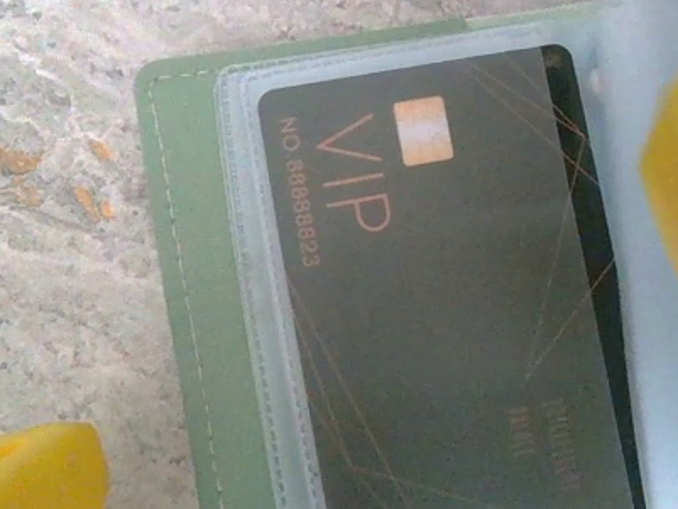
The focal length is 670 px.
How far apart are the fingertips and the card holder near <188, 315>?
5.1 cm
